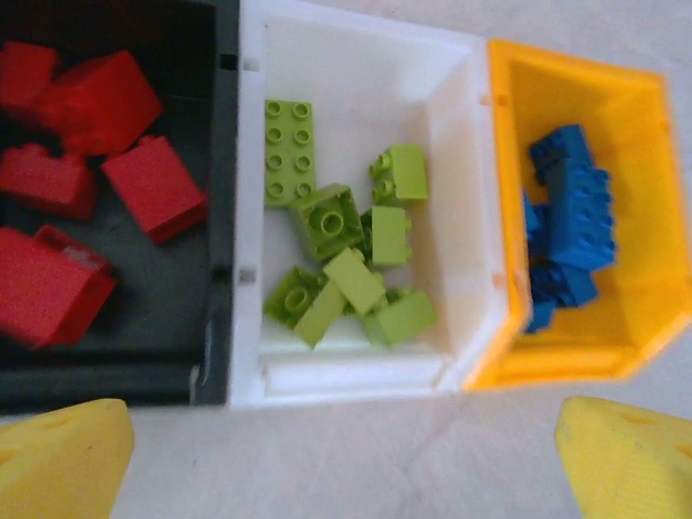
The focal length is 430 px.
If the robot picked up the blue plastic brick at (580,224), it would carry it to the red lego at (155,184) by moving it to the left in the frame.
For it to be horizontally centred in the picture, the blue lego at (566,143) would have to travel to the left.
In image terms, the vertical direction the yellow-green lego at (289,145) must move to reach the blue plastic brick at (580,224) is down.
